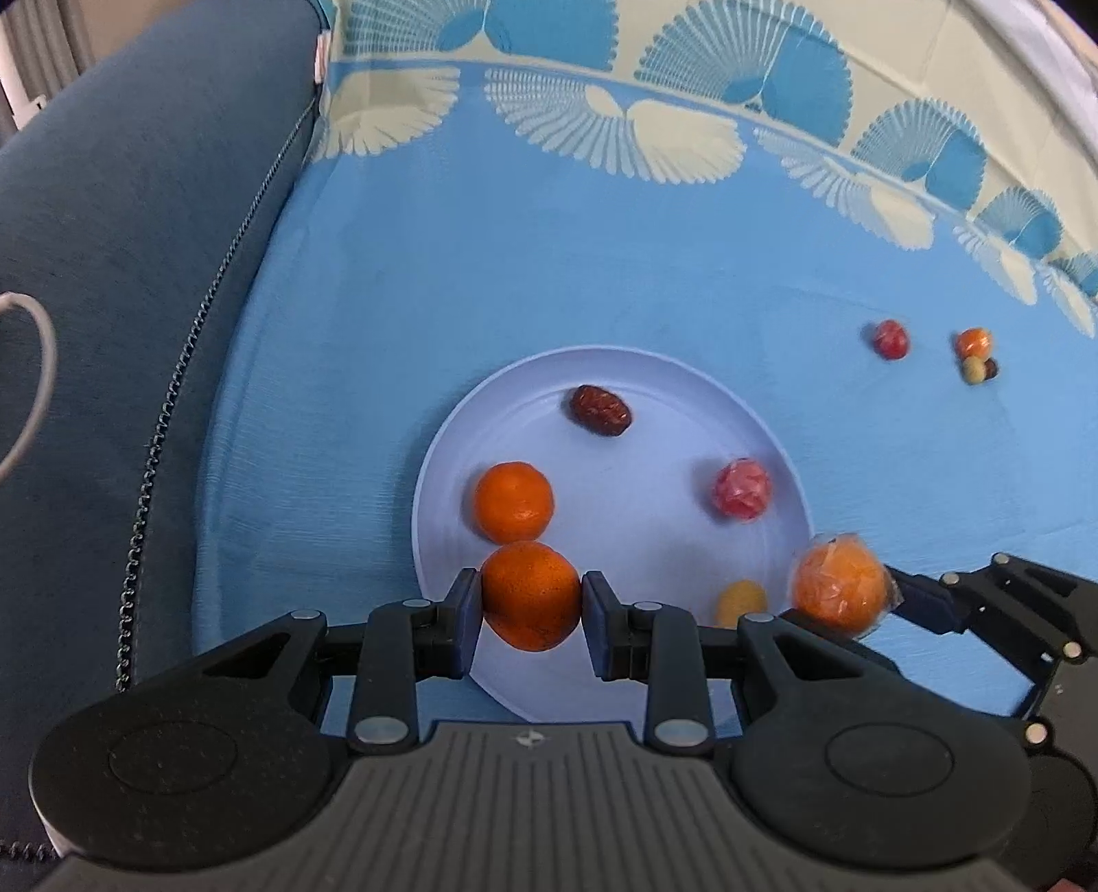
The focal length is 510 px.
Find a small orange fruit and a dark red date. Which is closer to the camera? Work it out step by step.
Small orange fruit: pixel (528, 587), depth ≈ 13.8 cm
Dark red date: pixel (600, 410), depth ≈ 25.5 cm
Compare the depths: 13.8 < 25.5
Closer to the camera: small orange fruit
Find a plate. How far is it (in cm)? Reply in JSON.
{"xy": [635, 515], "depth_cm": 24.7}
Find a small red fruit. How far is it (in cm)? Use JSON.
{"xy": [890, 339], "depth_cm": 32.1}
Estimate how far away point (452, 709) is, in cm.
19.7
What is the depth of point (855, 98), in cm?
39.7
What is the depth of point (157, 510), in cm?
18.0
